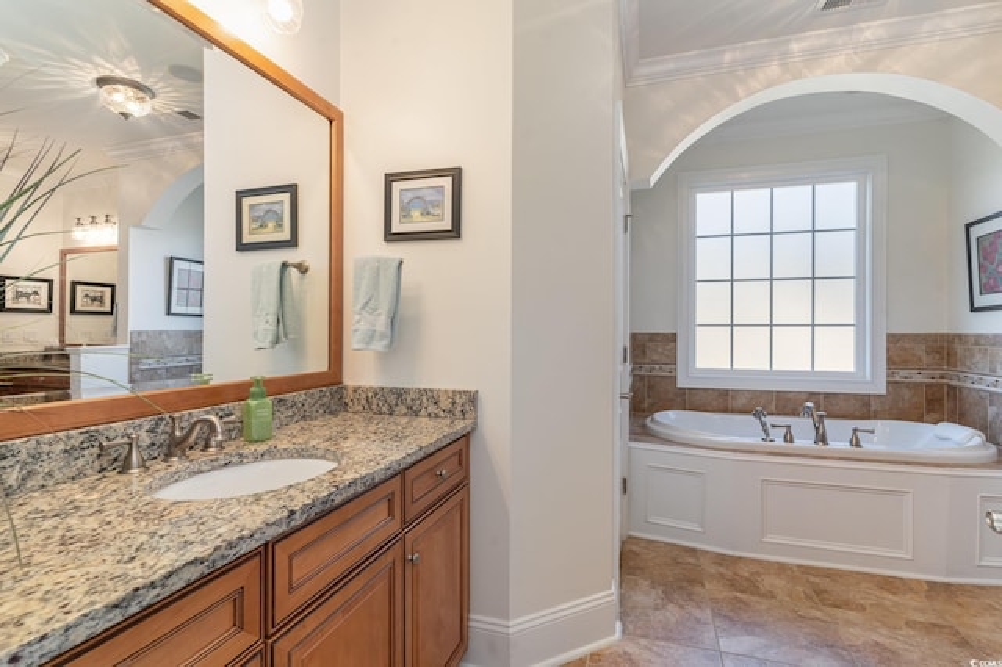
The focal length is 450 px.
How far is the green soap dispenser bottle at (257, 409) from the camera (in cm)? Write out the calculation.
Edge pixels: (257, 377), (257, 442)
Real size ≈ 19.3 cm
Size in the image = 442 − 377 = 65 px
Depth = focal length × real size / size in the image = 450 × 19.3 / 65 = 133.6 cm
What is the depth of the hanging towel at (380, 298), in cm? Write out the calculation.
Edge pixels: (378, 255), (372, 351)
Real size ≈ 34.3 cm
Size in the image = √((378 − 372)² + (351 − 255)²) = 96 px
Depth = focal length × real size / size in the image = 450 × 34.3 / 96 = 160.8 cm
